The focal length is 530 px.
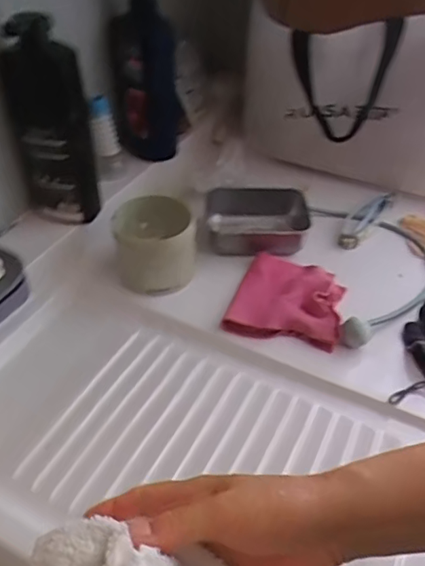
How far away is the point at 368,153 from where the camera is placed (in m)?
0.855

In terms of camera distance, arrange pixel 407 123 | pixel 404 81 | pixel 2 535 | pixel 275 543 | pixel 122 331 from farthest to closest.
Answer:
pixel 404 81 → pixel 407 123 → pixel 122 331 → pixel 2 535 → pixel 275 543

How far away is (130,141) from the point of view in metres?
0.778

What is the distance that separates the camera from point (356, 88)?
0.864m

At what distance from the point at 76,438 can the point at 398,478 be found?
0.376 metres

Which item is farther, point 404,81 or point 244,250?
point 404,81

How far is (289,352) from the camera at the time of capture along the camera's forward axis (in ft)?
1.880

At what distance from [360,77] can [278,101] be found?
0.533 feet

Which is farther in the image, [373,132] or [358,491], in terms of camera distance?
[373,132]

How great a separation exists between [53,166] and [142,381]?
0.268 m

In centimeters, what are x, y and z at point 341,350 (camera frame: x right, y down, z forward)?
(14.0, 7.3, 57.5)

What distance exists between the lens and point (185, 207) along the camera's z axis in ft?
2.065

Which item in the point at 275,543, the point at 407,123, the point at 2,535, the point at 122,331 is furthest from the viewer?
the point at 407,123

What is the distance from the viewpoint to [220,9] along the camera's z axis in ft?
2.707

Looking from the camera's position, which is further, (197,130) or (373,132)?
(197,130)

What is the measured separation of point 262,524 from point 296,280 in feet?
1.224

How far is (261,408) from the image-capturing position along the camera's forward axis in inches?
21.65

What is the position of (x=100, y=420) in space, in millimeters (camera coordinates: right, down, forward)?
(-122, 150, 592)

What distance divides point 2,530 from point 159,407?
199mm

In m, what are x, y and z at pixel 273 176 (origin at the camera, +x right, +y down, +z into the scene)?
(0.096, -0.167, 0.833)

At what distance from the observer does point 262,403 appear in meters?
0.549

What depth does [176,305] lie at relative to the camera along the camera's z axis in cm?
61.9

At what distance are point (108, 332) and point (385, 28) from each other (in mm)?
491
